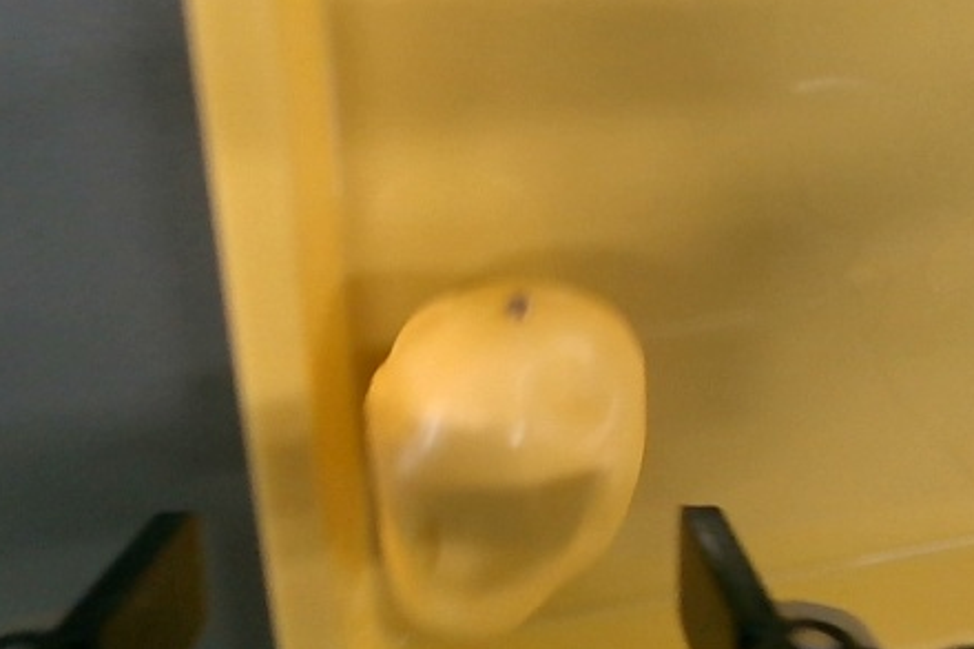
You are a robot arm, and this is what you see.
Input: Measured against the orange-yellow tray at (x=844, y=102), does the yellow-orange potato sit left or right in the frame?
A) right
B) left
Output: B)
Input: Is the yellow-orange potato more than 100 millimeters wide?
A) Yes
B) No
Output: B)
Input: To head to the orange-yellow tray at (x=844, y=102), should the yellow-orange potato move down or up in the image?
A) up
B) down
Output: A)
